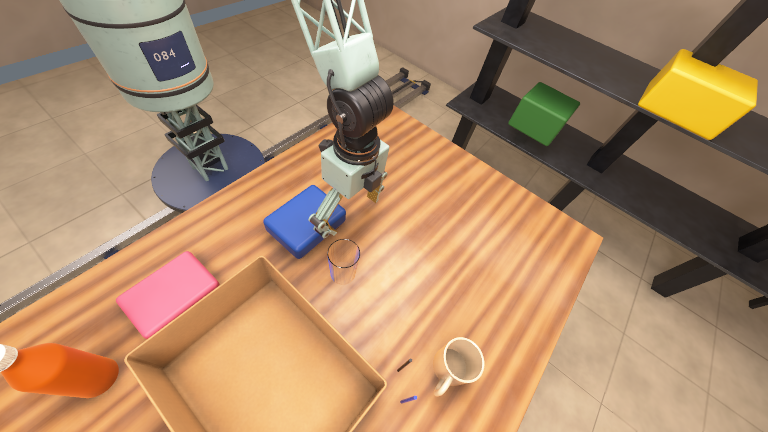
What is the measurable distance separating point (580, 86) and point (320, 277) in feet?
7.00

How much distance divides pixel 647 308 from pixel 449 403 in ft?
5.36

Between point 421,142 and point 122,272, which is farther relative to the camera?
point 421,142

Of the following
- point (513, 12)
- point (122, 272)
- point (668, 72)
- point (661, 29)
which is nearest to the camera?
point (122, 272)

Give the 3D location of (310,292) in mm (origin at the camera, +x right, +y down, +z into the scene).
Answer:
(-171, 178, 709)

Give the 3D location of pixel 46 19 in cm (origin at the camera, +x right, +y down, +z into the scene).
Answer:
(-226.4, -131.8, 204.6)

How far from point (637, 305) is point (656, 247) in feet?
1.61

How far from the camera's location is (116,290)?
657 millimetres

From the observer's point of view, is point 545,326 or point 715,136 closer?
point 545,326

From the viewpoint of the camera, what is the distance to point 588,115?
6.706 feet

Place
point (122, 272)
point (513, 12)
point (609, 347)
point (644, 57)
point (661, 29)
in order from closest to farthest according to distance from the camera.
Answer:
1. point (122, 272)
2. point (513, 12)
3. point (609, 347)
4. point (661, 29)
5. point (644, 57)

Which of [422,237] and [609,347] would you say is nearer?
[422,237]

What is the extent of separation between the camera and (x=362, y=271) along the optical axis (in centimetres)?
75.4

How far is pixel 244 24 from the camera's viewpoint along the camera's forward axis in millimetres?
2697

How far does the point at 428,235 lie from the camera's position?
33.01 inches

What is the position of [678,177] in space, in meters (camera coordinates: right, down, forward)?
(1.860, -0.243, 1.926)

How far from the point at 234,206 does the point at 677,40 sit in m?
2.25

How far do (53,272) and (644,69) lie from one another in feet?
8.94

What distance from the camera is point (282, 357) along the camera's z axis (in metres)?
0.62

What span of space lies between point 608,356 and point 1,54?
4.00 m

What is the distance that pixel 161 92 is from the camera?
968mm

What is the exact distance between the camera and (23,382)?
1.390 ft

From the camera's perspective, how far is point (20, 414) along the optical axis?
0.53m
